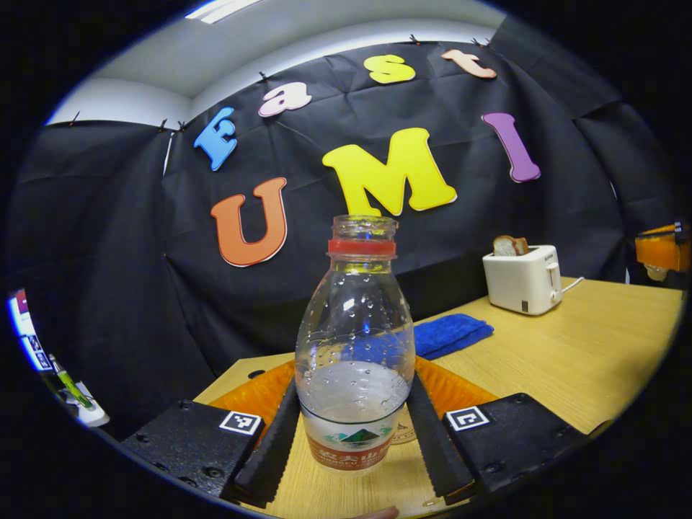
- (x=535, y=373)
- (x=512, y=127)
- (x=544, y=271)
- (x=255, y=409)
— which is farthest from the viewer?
(x=512, y=127)

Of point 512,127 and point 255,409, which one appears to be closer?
point 255,409

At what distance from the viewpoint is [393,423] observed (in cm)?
9.1

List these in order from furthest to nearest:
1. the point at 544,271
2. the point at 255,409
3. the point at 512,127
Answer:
the point at 512,127, the point at 544,271, the point at 255,409

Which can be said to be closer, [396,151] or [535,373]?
[535,373]

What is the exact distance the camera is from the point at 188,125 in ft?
2.526

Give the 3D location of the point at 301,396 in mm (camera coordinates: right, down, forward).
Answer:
(-23, 76, 93)

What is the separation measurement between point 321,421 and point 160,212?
101.1 centimetres

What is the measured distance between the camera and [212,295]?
67.5 centimetres

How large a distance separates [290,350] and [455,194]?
737 millimetres

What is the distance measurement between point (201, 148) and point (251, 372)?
3.202 feet

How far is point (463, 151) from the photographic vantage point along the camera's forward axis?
56.6cm

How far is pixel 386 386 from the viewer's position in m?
0.087

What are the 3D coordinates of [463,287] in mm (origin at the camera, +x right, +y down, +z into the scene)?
(345, 92, 613)

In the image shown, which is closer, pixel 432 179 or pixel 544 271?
pixel 544 271

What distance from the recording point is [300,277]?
2.083 feet

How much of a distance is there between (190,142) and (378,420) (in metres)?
1.216

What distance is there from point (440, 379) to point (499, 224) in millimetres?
647

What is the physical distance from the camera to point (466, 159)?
566 mm

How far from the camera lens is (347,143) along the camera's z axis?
616 millimetres

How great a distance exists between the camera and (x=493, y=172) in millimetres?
549

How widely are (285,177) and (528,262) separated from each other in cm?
70.2

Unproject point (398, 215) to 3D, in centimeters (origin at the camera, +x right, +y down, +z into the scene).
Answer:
(14.3, -13.5, 60.3)
